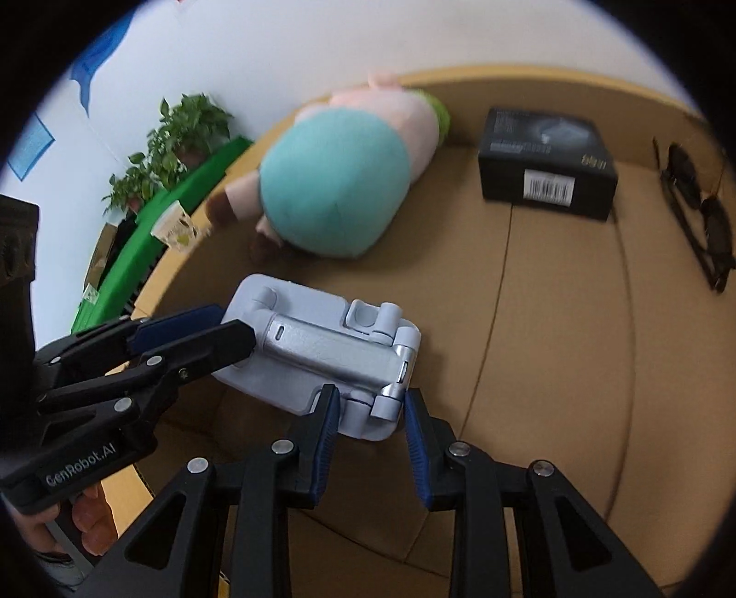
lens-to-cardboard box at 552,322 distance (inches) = 5.0
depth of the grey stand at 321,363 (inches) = 4.8
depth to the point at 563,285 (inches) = 5.3
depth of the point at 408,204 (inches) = 8.5
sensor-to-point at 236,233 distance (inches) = 7.2
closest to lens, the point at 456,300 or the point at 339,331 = point at 339,331
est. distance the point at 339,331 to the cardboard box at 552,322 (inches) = 4.4
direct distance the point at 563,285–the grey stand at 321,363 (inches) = 5.4
